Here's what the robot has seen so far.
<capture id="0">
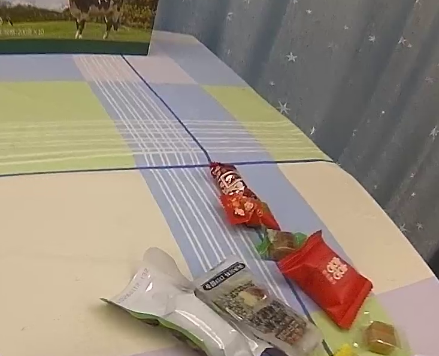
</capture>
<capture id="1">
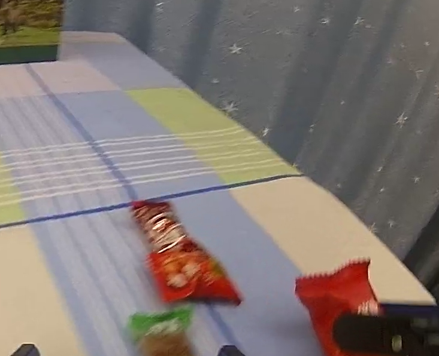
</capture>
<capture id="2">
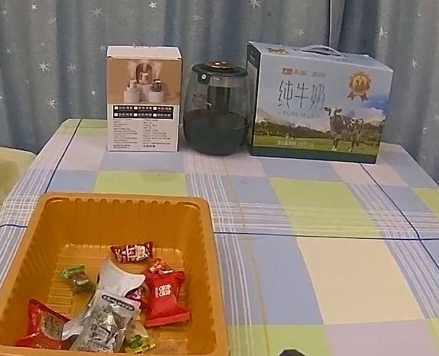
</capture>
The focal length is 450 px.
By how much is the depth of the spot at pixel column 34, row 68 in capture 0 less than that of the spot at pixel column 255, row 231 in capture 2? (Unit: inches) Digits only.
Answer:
5.9
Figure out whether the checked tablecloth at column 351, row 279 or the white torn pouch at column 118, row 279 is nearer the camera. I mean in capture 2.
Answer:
white torn pouch
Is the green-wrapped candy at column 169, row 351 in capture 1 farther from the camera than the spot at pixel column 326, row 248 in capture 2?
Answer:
no
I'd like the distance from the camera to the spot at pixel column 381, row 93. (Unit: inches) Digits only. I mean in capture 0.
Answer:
40.0
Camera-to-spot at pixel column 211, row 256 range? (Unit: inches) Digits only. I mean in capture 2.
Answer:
18.6
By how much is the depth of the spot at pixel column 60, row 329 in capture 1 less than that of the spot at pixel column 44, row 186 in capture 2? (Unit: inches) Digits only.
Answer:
19.6
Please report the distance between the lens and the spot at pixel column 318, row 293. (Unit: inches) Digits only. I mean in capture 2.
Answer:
21.1
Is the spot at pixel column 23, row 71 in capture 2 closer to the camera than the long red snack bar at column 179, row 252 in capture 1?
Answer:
no
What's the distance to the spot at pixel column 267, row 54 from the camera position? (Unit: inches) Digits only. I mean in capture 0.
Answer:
34.3
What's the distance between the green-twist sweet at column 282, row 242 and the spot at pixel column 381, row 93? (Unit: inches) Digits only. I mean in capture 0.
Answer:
31.8
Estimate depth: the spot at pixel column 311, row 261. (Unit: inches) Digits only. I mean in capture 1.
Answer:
11.4
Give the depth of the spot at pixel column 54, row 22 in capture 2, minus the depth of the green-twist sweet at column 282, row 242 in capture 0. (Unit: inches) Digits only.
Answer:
30.8
